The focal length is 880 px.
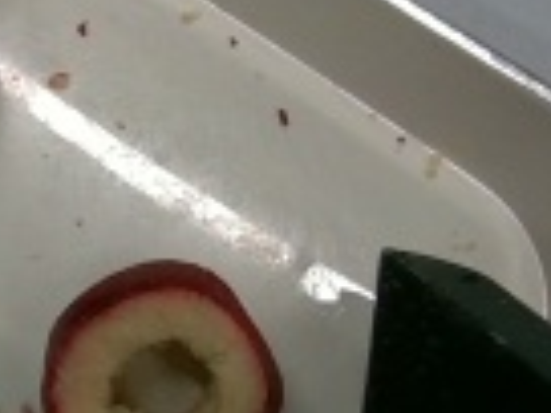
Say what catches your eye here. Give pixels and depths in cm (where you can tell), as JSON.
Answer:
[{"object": "tray", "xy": [443, 99], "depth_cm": 12.3}, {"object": "red fruit ring", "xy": [155, 378]}]

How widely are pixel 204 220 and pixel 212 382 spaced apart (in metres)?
0.03

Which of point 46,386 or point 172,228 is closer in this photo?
point 46,386

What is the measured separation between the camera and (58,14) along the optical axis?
0.438 feet

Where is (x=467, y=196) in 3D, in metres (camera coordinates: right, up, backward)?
(0.025, 0.001, -0.129)

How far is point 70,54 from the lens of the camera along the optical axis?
0.13m

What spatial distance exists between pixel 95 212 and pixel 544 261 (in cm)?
6.1

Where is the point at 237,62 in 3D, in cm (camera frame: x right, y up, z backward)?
(-0.6, 2.1, -13.3)

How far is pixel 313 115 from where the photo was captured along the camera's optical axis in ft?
0.43

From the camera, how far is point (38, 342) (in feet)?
0.40

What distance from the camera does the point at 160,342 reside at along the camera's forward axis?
0.345 feet

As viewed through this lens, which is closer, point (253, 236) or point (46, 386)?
point (46, 386)

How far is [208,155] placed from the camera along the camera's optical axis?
129 mm

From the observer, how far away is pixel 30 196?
127mm

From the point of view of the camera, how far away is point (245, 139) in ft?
0.43

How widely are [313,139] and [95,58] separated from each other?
0.04 metres

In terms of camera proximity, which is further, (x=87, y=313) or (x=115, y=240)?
(x=115, y=240)
